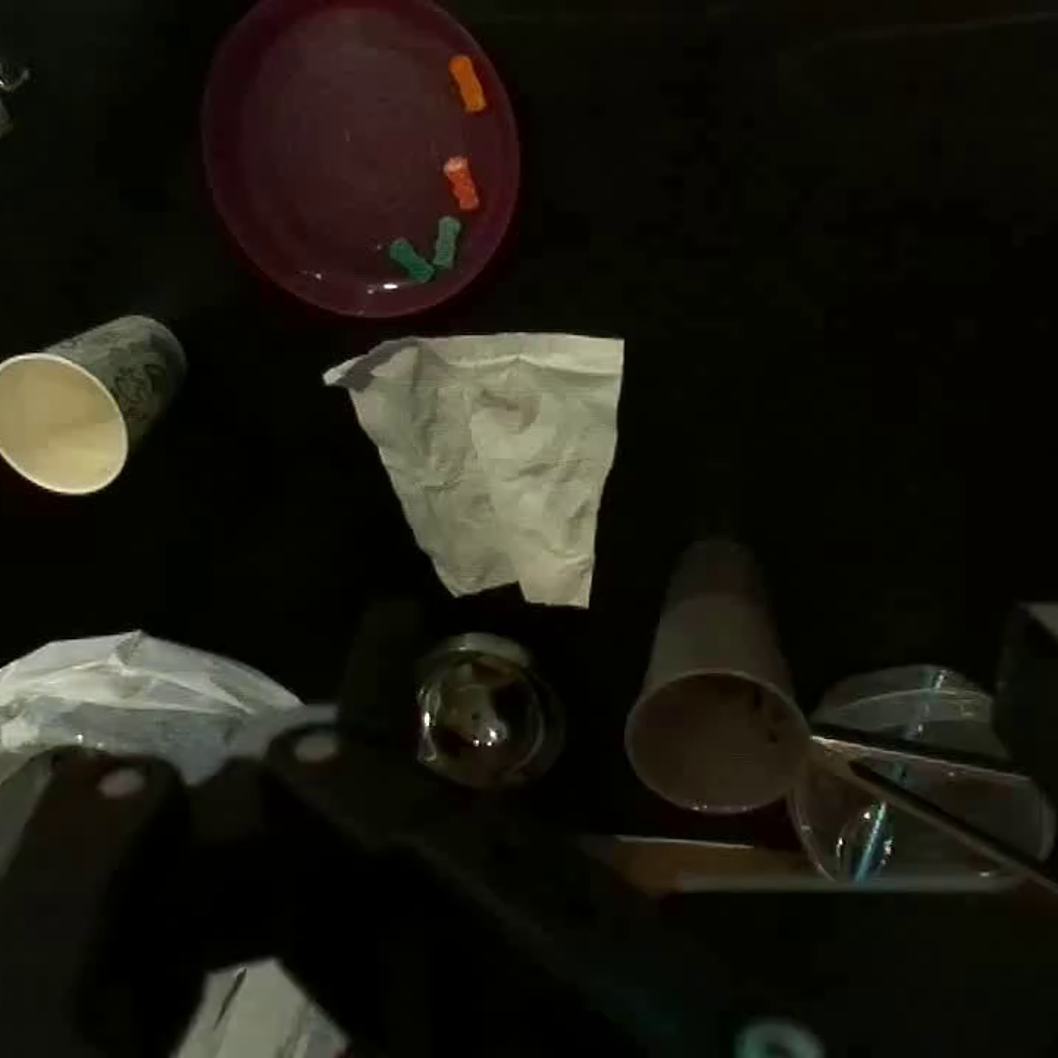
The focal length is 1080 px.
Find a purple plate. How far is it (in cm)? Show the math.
Position in the image: (335, 119)
Edge pixels: (206, 158), (517, 158)
Size in pixels = 517 - 206 = 311 px
Real size ~ 18.3 cm
Depth = focal length * real size / size in pixels = 1080 * 18.3 / 311 = 63.5 cm
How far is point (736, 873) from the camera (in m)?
0.826
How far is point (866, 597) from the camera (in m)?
0.710
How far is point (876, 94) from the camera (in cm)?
56.5
